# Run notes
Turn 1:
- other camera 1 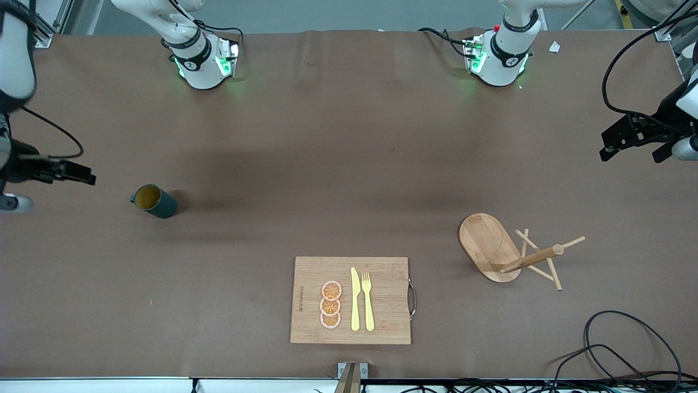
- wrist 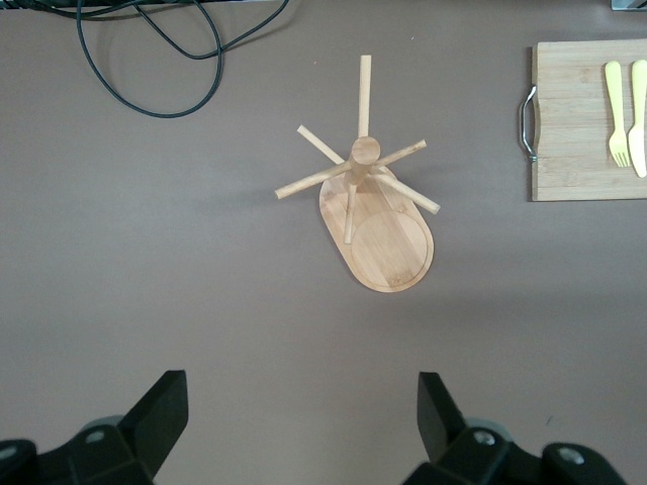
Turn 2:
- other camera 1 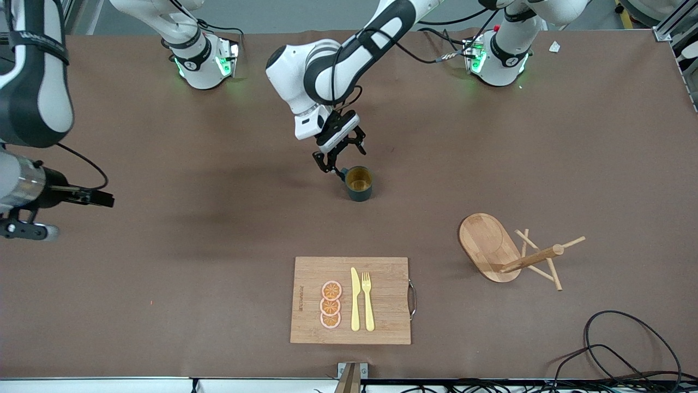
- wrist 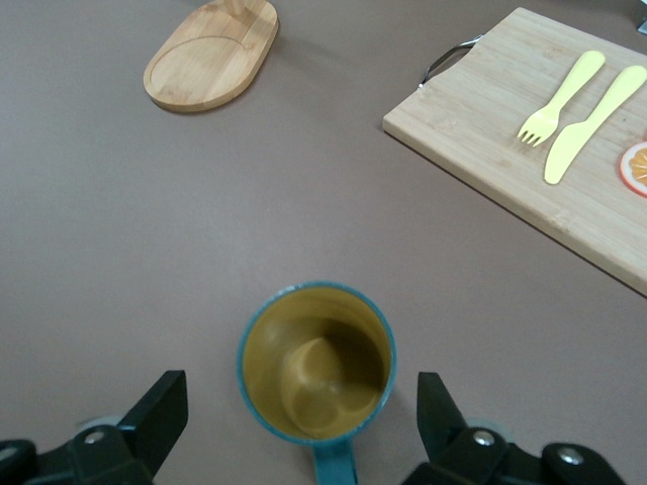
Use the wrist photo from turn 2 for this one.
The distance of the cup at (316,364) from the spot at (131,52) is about 18.9 inches.
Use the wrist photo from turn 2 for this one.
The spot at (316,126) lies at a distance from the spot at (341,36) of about 6.1 inches.
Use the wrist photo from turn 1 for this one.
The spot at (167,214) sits 24.6 inches from the camera.
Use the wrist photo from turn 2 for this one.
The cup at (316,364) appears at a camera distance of 11.5 inches.
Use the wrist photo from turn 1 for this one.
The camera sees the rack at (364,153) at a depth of 12.9 inches.
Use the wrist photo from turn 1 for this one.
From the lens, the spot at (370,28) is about 23.9 inches away.
